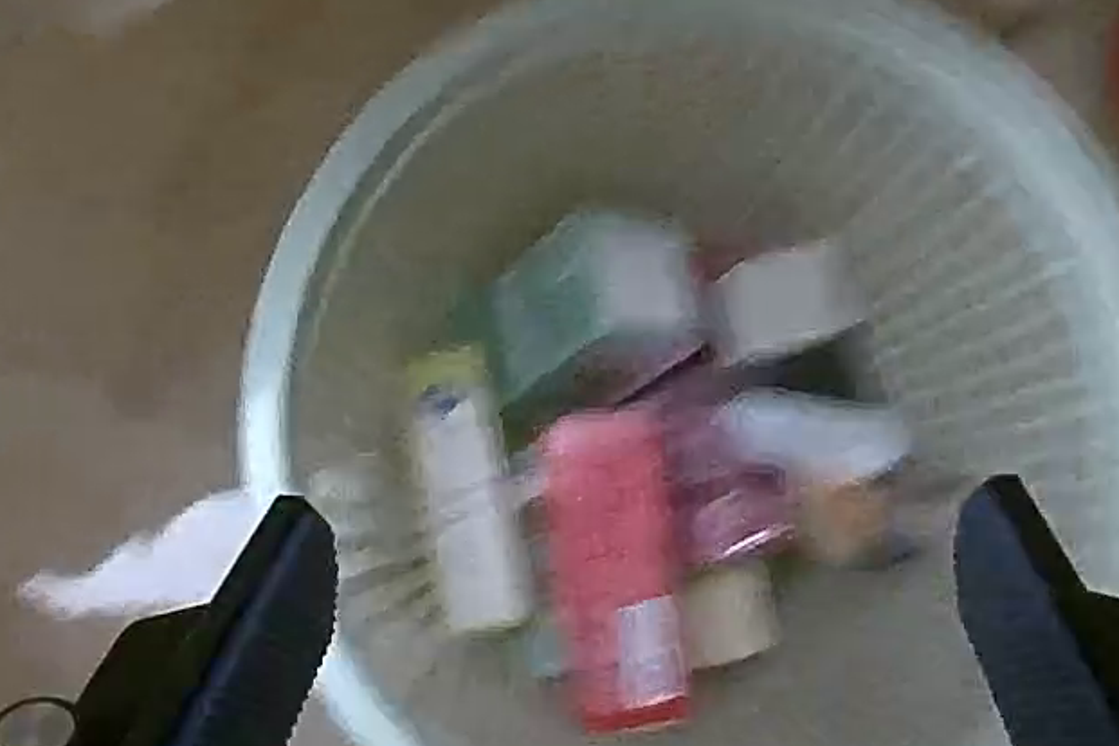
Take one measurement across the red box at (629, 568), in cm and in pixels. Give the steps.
Real size ≈ 3.9 cm
Edge pixels: (551, 578), (678, 562)
Apparent size = √((678 - 551)² + (578 - 562)²) = 128 px
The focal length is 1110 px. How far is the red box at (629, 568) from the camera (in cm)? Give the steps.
Distance from the camera = focal length × real size / apparent size = 1110 × 3.9 / 128 = 33.8 cm
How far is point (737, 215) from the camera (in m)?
0.411
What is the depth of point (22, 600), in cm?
42.5
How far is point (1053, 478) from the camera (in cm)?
32.0
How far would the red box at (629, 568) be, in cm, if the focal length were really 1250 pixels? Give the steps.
Distance from the camera = focal length × real size / apparent size = 1250 × 3.9 / 128 = 38.1 cm
